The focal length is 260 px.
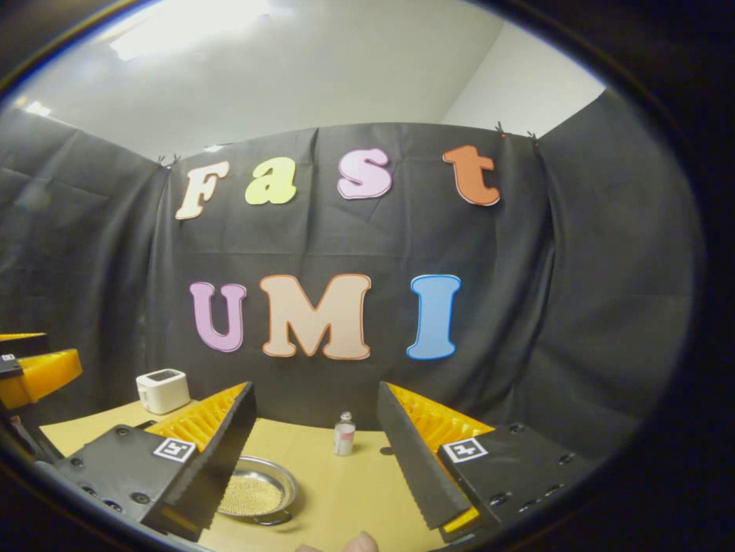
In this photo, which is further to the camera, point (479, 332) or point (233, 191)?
point (233, 191)

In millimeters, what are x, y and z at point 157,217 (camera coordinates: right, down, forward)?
(-1015, -346, 885)

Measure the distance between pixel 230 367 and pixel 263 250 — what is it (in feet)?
1.72

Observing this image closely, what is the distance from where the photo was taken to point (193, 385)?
77.7 centimetres

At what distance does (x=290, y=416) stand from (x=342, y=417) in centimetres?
29.6

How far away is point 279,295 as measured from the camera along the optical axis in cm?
81.1

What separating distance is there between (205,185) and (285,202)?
1.475 ft

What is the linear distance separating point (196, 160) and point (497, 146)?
141.8 centimetres

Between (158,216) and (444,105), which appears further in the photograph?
(444,105)

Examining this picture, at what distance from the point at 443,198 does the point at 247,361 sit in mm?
970

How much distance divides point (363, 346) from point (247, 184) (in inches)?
32.99

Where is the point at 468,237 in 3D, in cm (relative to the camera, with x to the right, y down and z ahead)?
(35.2, -14.9, 81.0)

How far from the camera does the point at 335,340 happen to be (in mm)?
794

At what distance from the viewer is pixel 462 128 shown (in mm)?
852

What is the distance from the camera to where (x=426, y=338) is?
790 mm

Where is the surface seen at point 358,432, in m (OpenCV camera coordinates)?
(-0.002, 0.652, 0.760)

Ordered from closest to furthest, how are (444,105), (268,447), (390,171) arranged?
(268,447), (390,171), (444,105)

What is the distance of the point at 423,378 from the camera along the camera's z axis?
78.0cm

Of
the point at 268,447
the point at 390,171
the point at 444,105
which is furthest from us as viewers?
the point at 444,105

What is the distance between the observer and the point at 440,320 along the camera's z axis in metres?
0.79

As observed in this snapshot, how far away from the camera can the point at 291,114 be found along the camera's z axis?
1.35 meters

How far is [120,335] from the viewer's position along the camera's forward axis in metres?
0.67

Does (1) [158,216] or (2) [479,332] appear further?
(1) [158,216]
